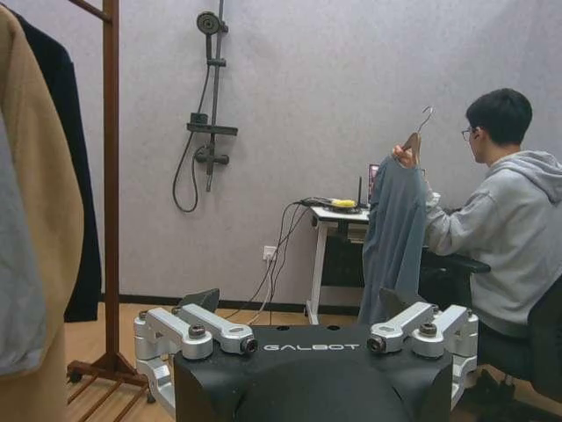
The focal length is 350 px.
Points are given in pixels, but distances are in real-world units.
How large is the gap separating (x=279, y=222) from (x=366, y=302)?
0.985 meters

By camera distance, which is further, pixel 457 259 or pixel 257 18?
pixel 257 18

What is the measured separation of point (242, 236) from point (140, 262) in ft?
2.123

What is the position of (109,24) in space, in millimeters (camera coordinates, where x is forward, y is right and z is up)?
(1132, -573, 632)

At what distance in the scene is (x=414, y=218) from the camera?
1006 millimetres

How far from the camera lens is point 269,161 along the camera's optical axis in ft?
6.820

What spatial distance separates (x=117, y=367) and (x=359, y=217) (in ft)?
4.083

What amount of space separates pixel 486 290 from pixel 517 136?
0.550 metres

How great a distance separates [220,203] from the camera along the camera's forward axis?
2.101m

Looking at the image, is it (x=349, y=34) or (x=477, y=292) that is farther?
(x=349, y=34)

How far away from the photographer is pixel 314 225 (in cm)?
192.5

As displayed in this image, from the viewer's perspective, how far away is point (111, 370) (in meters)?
1.400

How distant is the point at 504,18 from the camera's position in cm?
202.9

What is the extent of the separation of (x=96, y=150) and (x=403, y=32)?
1906 mm

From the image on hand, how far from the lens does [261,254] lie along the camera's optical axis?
217.8 cm

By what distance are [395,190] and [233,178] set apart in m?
1.145

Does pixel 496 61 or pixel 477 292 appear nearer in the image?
pixel 477 292

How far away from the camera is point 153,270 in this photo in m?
2.143

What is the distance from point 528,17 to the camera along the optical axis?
2037mm

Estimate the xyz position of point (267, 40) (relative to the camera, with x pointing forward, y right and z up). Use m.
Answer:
(1.956, -0.088, 0.992)

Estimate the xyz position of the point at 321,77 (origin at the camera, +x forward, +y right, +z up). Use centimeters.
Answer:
(201.5, 22.7, 80.5)
